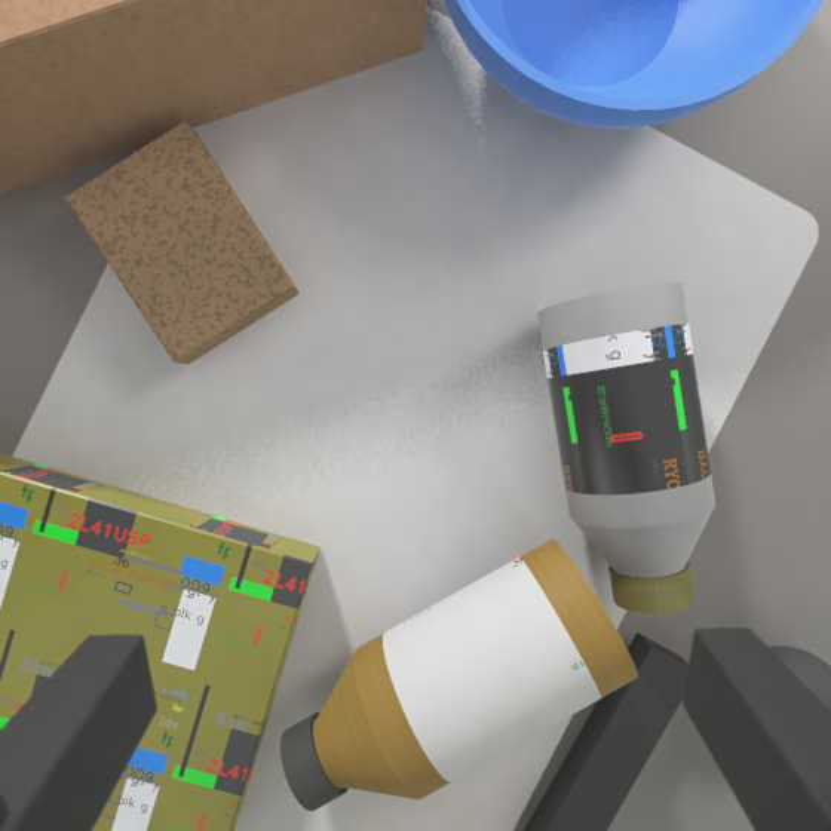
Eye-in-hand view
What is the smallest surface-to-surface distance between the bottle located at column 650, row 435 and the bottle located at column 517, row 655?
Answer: about 1 cm
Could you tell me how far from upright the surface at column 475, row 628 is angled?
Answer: about 39°
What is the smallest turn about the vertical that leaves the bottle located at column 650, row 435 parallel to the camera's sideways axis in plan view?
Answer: about 80°
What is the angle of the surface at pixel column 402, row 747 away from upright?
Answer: about 84°
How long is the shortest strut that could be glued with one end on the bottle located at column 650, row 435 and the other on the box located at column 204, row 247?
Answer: about 10 cm
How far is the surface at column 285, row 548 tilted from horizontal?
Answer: about 89°
